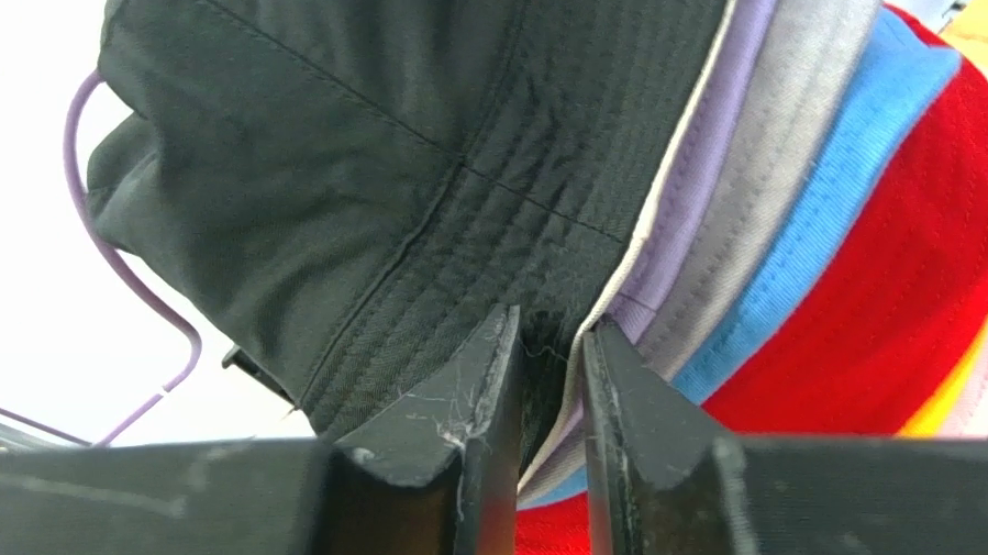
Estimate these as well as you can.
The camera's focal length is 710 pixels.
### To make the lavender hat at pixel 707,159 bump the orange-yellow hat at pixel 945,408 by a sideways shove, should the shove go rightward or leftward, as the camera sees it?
Rightward

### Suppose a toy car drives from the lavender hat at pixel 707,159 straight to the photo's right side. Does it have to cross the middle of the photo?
No

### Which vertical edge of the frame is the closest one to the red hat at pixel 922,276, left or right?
Right

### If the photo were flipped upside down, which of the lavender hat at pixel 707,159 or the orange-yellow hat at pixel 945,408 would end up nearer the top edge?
The orange-yellow hat

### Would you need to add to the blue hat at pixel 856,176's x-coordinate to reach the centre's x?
No

